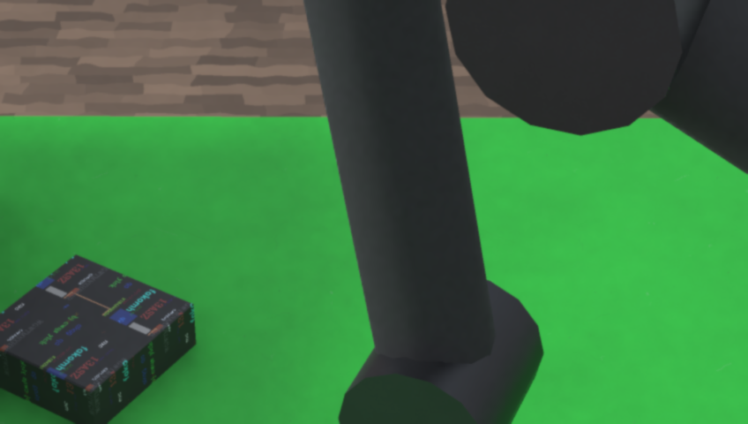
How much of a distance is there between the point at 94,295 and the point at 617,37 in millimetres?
587

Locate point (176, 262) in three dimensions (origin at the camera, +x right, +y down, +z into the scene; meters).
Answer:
(-0.110, 0.028, 1.059)

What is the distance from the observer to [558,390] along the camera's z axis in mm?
972

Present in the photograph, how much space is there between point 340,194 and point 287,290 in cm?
9.5

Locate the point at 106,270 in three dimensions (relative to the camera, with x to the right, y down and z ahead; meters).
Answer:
(-0.142, 0.031, 1.006)

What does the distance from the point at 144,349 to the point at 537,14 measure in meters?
0.543

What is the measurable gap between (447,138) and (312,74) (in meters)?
1.921

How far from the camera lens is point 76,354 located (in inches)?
37.42

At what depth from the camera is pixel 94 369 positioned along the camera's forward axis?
0.941 m

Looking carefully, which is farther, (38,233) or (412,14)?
(38,233)

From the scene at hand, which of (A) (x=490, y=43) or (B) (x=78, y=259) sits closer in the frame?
(A) (x=490, y=43)

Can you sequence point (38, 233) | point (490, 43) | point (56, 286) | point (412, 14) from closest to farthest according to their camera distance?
point (490, 43), point (412, 14), point (56, 286), point (38, 233)

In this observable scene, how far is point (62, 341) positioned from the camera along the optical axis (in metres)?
0.959

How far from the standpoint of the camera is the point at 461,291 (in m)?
0.668

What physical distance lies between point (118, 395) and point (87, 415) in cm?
2.0

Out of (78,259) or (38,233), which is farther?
(38,233)

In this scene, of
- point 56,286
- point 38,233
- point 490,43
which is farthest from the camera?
point 38,233

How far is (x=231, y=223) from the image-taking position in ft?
3.573

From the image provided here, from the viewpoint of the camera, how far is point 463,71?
2.558 meters

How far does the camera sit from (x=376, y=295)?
0.672 meters

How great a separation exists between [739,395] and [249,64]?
1.666 meters

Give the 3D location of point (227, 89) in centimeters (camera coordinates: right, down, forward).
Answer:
(-19.5, -16.2, 252.0)

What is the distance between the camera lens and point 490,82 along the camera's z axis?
46.6 centimetres
